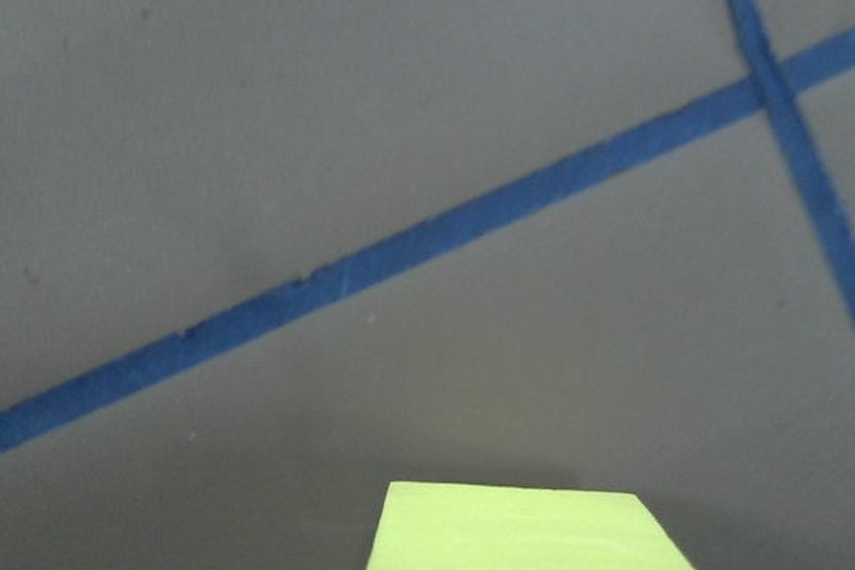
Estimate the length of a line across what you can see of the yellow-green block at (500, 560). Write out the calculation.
Physical size ≈ 6.4 cm
Endpoints: (369, 560), (685, 560)
Size in pixels = 685 - 369 = 316 px
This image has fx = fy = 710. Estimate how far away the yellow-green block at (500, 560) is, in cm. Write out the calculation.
Depth = focal length · physical size / size in pixels = 710 · 6.4 / 316 = 14.4 cm
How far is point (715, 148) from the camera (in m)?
0.192
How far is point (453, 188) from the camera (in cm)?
18.8
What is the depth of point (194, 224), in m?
0.184
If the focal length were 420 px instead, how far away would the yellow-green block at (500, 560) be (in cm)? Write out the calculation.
Depth = focal length · physical size / size in pixels = 420 · 6.4 / 316 = 8.5 cm
